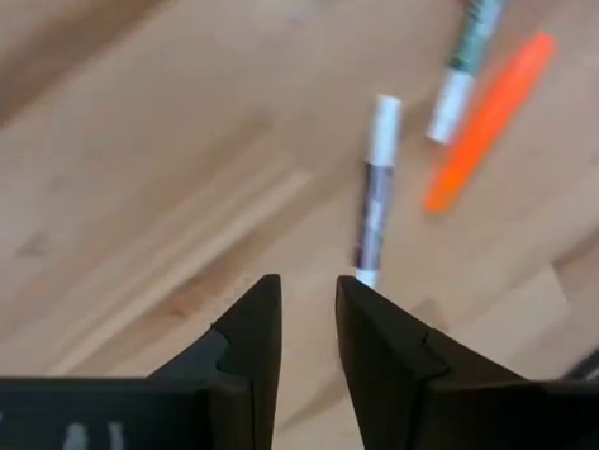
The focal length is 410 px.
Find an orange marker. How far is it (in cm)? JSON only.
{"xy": [512, 88], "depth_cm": 18.0}
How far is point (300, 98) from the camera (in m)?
0.164
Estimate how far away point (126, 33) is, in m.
0.141
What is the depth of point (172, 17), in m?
0.143
